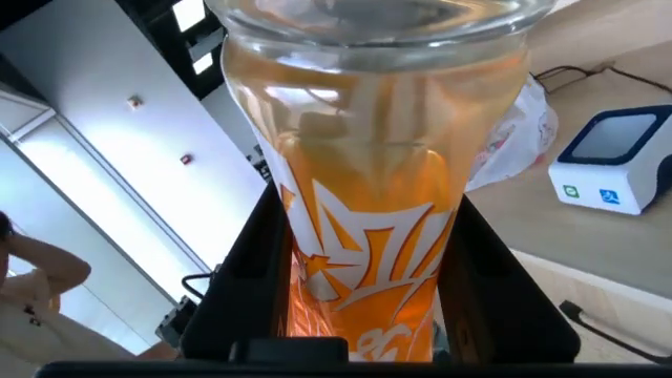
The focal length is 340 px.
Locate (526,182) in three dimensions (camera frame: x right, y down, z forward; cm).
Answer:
(29.3, -1.1, 53.4)

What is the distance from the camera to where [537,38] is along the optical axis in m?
0.789

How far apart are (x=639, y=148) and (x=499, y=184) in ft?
0.777

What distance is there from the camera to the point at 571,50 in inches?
29.18

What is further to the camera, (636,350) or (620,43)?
(620,43)

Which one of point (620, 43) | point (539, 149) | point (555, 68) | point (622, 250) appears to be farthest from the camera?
point (555, 68)

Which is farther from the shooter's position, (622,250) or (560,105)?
(560,105)

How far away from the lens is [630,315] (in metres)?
0.309

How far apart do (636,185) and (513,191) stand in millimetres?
191

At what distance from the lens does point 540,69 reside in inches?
33.07

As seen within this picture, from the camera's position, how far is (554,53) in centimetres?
77.8

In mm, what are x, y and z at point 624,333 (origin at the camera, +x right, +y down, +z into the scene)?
(282, 142, 340)

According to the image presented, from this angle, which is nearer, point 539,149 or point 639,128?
point 639,128

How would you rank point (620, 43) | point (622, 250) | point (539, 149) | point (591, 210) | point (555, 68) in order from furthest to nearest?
point (555, 68), point (620, 43), point (539, 149), point (591, 210), point (622, 250)

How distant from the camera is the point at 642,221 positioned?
34.9 centimetres

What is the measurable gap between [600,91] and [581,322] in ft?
1.387

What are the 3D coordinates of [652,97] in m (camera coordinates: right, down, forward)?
(0.454, -0.134, 0.497)

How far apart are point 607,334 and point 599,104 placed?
389mm

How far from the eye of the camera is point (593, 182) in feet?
1.219

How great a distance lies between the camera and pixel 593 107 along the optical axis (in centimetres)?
57.5

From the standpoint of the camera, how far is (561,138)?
56.7 cm

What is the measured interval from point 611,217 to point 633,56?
17.18 inches

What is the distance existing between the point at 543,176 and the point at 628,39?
1.210 ft
